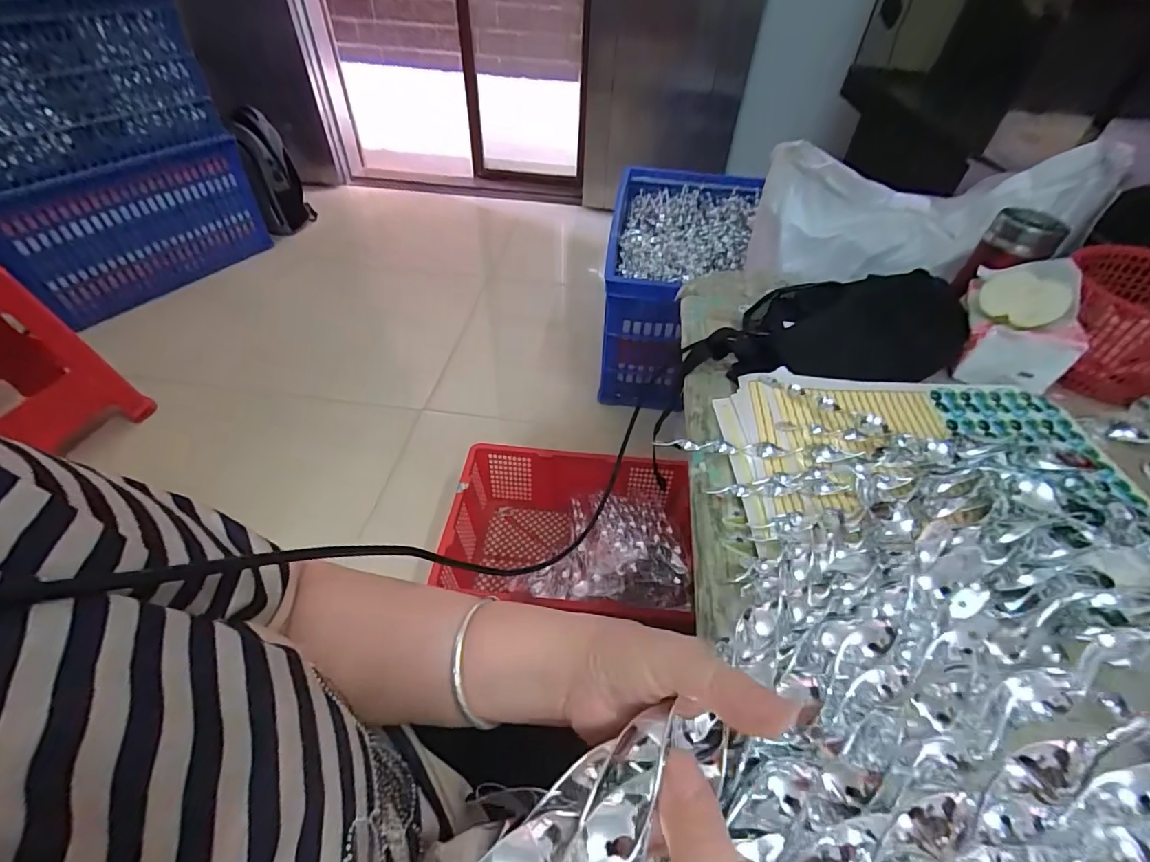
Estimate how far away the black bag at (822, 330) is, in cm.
59.0
